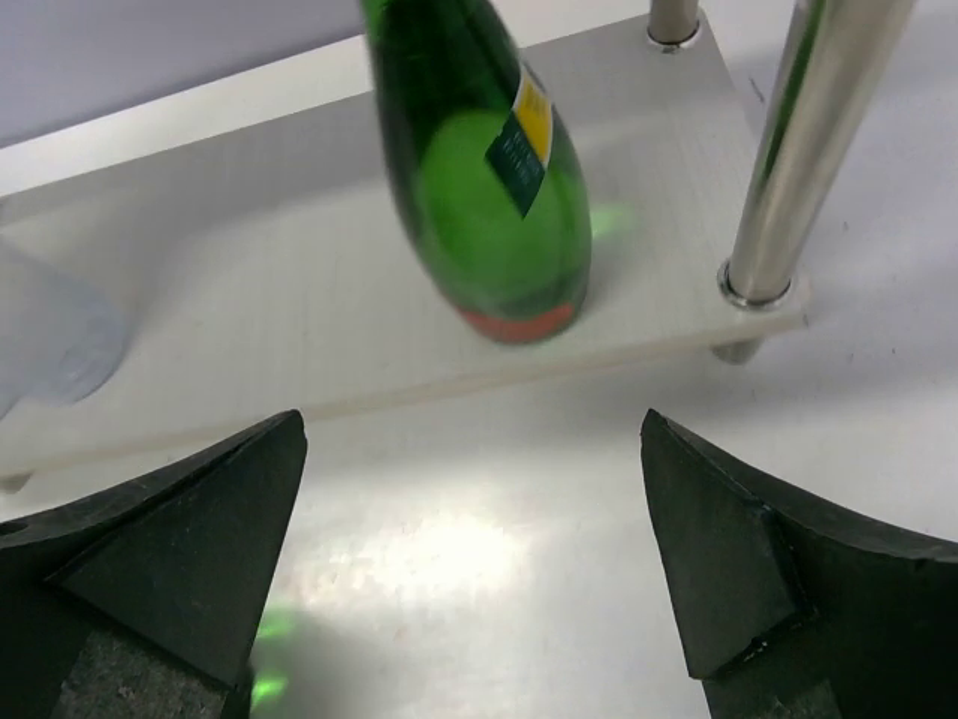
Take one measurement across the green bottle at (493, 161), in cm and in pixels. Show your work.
Actual size ≈ 5.9 cm
Endpoints: (391, 181), (572, 147)
Apparent size = √((572 − 391)² + (181 − 147)²) = 184 px
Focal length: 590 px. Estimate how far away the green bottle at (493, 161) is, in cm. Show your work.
Depth = focal length × actual size / apparent size = 590 × 5.9 / 184 = 18.9 cm
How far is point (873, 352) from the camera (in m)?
0.291
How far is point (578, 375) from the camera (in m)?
0.322
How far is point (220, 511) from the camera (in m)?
0.105
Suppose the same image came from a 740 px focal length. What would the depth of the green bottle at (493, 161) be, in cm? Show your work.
Depth = focal length × actual size / apparent size = 740 × 5.9 / 184 = 23.7 cm
